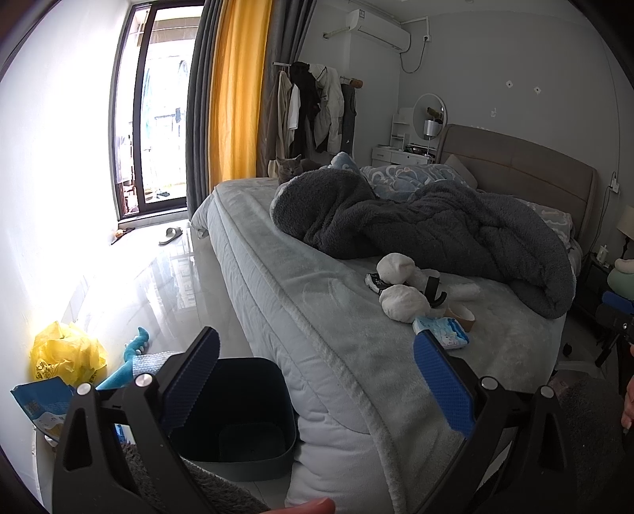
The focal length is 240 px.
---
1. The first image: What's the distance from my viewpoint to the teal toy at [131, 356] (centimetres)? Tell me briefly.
63.4 cm from the camera.
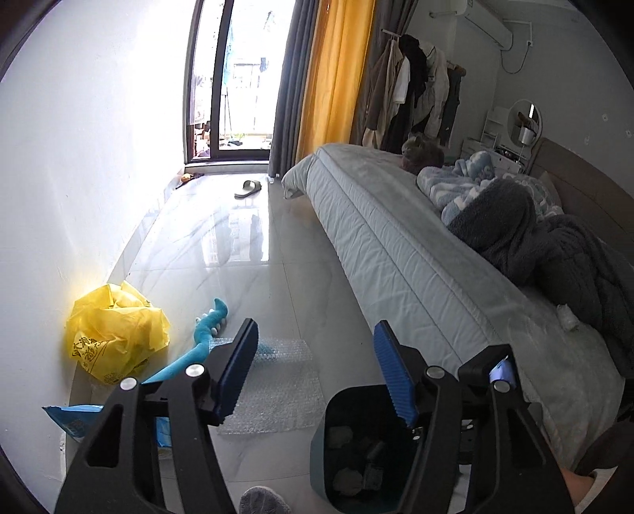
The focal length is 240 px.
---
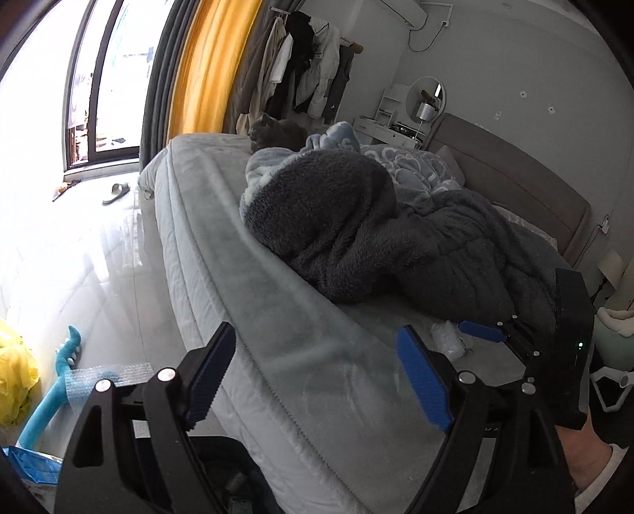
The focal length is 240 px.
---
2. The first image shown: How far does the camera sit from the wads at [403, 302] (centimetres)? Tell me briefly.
31.9 cm or so.
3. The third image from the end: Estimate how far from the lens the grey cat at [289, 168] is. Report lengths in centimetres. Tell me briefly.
Close to 100.1 cm.
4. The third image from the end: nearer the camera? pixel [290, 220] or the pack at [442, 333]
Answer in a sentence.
The pack at [442, 333] is in front.
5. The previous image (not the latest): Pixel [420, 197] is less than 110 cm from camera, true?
yes
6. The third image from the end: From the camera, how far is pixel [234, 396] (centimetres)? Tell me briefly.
Depth: 47.6 cm.
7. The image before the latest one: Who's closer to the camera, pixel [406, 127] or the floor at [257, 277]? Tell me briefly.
The floor at [257, 277], I think.
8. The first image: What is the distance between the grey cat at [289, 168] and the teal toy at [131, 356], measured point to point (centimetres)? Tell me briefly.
Roughly 98.5 cm in a straight line.
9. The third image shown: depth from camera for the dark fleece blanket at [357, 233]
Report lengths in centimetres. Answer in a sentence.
Its depth is about 29.8 cm.
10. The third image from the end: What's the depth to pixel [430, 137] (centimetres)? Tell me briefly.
206.8 cm from the camera.
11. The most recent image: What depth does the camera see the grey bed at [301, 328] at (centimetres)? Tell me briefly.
Somewhere near 27.1 cm.
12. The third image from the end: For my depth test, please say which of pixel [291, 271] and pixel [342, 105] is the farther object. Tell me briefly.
Looks like pixel [342, 105].
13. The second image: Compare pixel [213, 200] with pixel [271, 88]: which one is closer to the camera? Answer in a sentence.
It looks like pixel [213, 200] is nearer.
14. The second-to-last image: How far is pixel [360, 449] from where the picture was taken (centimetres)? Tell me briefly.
45.1 cm or so.
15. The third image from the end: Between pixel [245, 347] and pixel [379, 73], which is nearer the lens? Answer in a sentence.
Pixel [245, 347] is closer.
